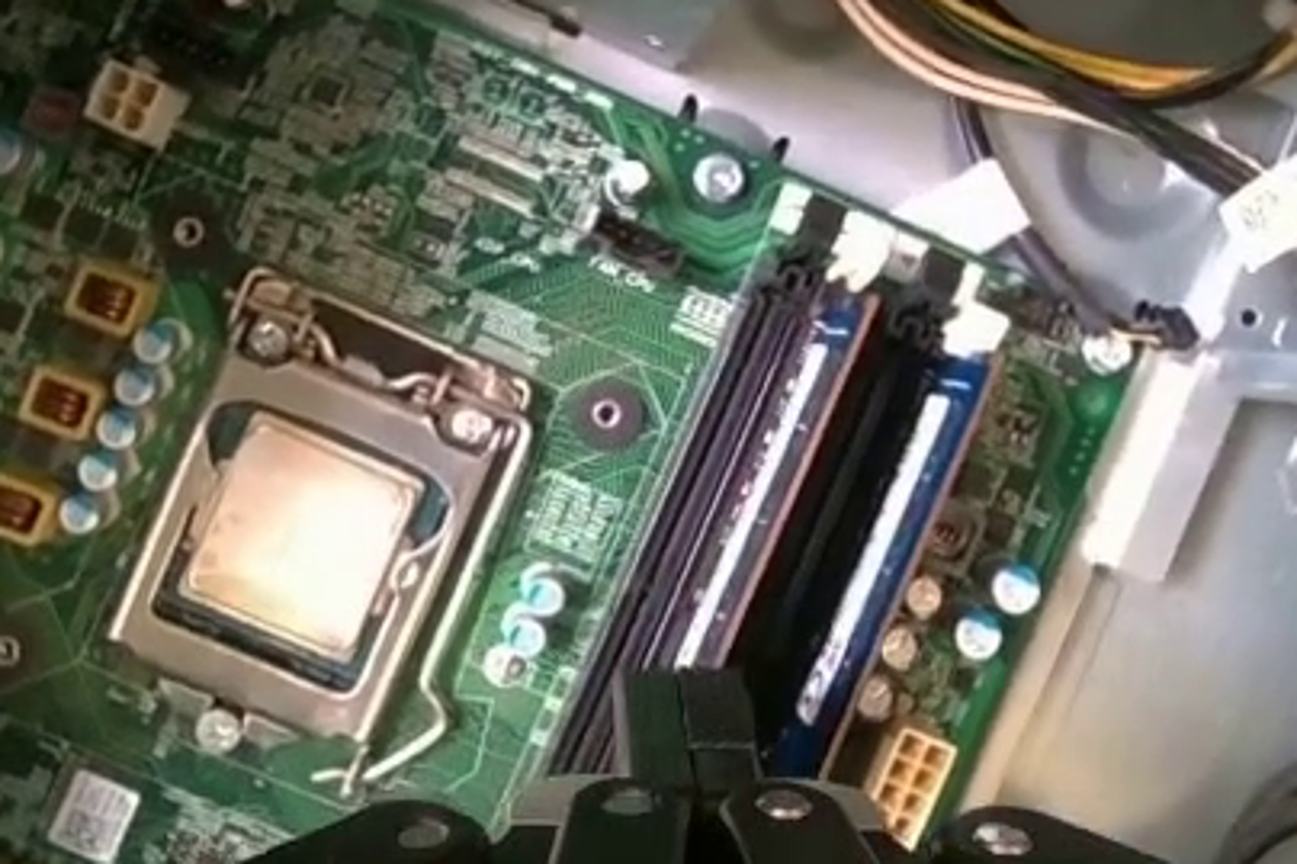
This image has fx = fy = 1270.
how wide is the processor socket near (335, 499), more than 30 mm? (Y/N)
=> Y.
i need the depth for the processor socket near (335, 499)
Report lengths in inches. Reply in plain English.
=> The distance from the camera to the processor socket near (335, 499) is 8.1 in.
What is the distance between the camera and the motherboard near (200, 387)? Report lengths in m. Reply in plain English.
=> The z-distance from the camera to the motherboard near (200, 387) is 0.205 m.
